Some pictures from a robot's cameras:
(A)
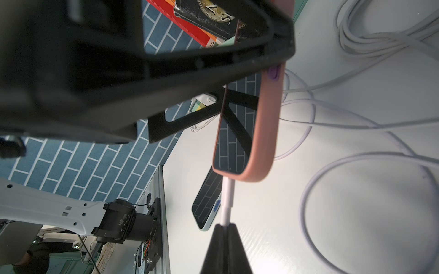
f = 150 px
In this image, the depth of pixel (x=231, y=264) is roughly 6.5 cm.
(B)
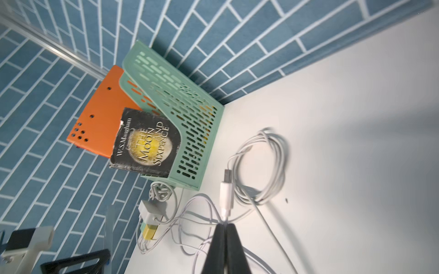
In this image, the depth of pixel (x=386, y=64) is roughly 20.3 cm.
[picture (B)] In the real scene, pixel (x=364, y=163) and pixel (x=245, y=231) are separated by 18.5 cm, point to point.
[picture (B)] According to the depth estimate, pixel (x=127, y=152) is 38.1 cm from the camera.
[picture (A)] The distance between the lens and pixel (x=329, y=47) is 22.6 cm.
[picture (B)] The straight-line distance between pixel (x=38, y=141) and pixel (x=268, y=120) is 69.3 cm.
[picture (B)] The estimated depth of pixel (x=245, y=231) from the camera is 25.0 cm.
